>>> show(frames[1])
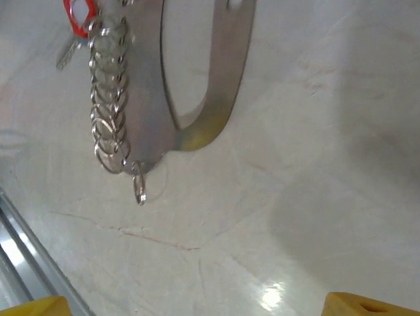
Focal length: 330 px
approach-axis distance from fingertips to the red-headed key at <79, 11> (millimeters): 162
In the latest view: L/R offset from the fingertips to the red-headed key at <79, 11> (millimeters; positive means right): -71
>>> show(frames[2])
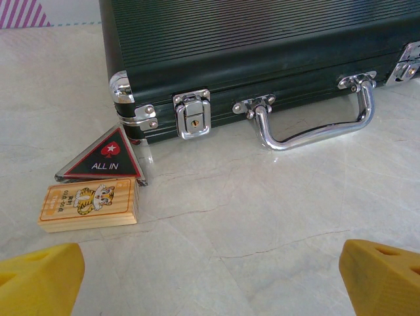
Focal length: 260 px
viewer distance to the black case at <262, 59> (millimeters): 182
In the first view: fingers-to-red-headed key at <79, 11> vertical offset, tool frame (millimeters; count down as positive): -84
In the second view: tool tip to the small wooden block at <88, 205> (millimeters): 107
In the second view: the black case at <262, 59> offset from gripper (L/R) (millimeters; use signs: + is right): 37
